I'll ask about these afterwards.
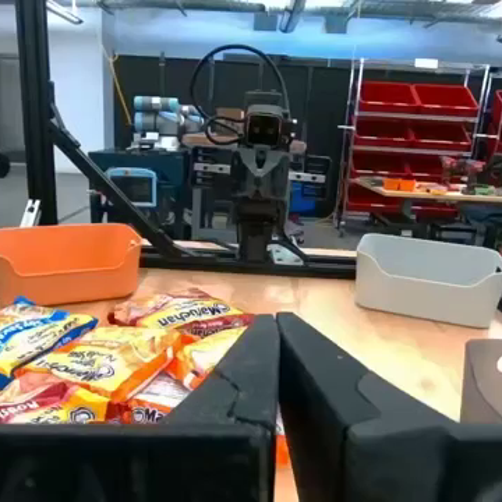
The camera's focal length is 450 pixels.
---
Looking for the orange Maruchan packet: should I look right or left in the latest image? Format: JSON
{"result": "left"}
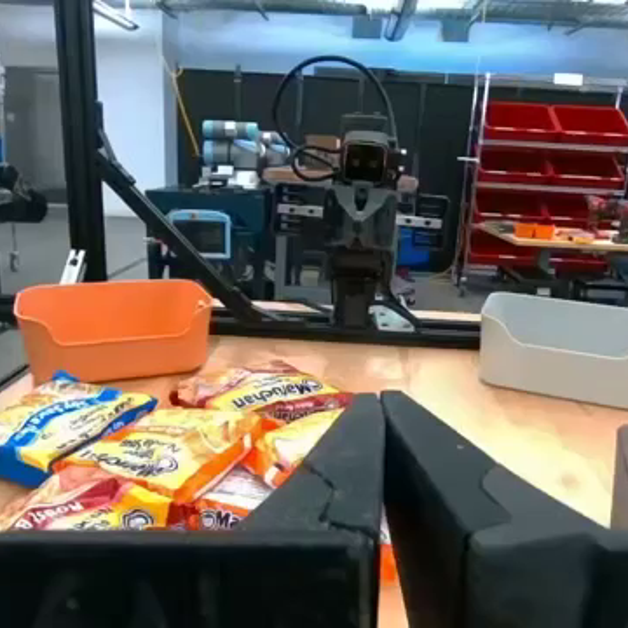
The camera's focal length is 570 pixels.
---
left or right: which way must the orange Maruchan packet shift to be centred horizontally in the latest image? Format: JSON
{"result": "right"}
